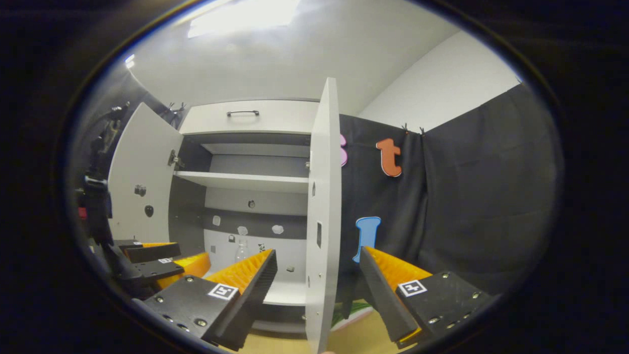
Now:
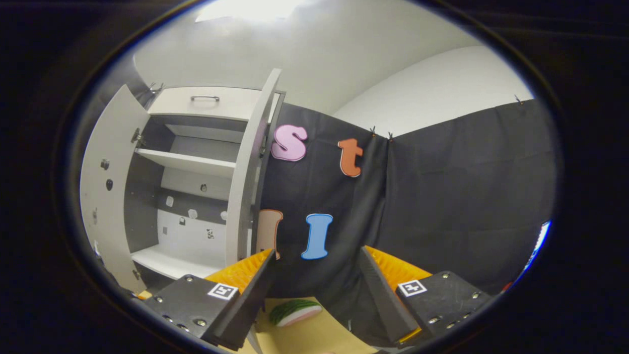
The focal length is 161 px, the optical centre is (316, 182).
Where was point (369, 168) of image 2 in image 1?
[409, 165]
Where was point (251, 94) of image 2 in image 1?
[292, 104]
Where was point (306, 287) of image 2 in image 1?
[358, 290]
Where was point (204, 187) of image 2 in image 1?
[252, 204]
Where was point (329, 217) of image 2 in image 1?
[377, 219]
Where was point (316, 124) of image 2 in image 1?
[352, 128]
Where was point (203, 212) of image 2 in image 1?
[253, 227]
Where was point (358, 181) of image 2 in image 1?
[401, 180]
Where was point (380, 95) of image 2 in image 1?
[401, 90]
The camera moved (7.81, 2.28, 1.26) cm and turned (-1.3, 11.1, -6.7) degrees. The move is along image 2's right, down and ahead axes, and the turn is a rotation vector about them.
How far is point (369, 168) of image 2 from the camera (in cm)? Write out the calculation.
Match in image 1: (409, 165)
Lens distortion: too large to triangulate
Estimated depth ~ 99.6 cm
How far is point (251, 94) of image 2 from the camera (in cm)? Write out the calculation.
Match in image 1: (292, 104)
Lens distortion: too large to triangulate
Estimated depth ~ 43.0 cm
